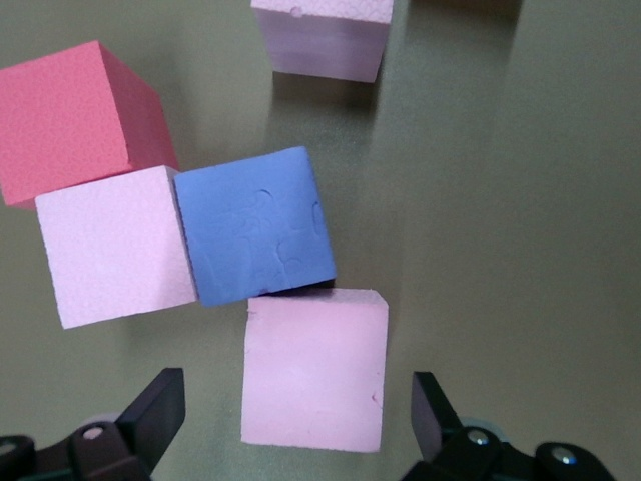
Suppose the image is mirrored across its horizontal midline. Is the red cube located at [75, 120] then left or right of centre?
left

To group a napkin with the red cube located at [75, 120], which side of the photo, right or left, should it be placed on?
left

